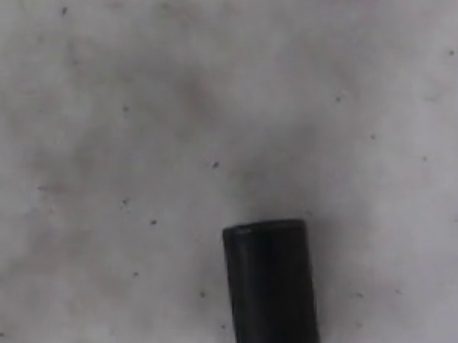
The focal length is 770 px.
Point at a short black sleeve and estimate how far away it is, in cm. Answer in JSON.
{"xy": [272, 303], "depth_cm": 15.5}
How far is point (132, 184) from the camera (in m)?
0.167
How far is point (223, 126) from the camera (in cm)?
16.6
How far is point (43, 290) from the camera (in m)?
0.169
